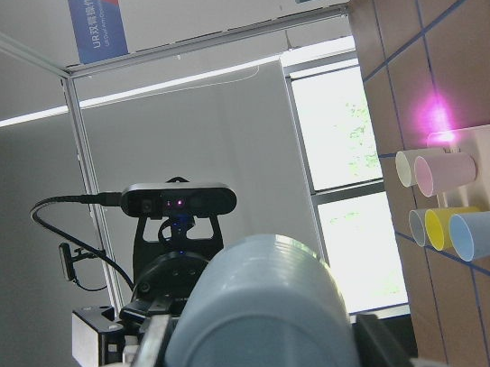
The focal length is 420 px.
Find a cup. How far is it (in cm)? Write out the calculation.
Position in the image: (479, 233)
Edge pixels: (483, 211), (486, 255)
Size in pixels = √((486 - 483)² + (255 - 211)²) = 44 px
Actual size ≈ 6.8 cm
Depth = focal length · actual size / size in pixels = 420 · 6.8 / 44 = 64.9 cm
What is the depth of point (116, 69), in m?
1.405
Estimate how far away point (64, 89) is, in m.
1.341
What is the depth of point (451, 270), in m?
0.944
